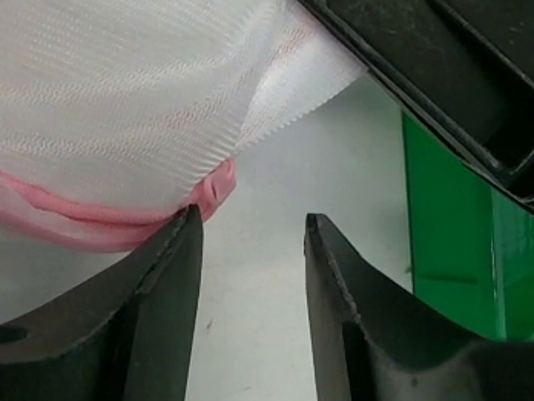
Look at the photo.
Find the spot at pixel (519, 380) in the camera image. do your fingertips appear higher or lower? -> Higher
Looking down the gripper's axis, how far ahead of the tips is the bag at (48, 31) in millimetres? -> 16 mm
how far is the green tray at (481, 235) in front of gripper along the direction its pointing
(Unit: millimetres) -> 102 mm
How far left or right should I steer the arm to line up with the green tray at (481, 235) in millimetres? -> Right by 123 mm
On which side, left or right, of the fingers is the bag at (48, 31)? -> Left
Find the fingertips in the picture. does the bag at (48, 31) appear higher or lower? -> Higher
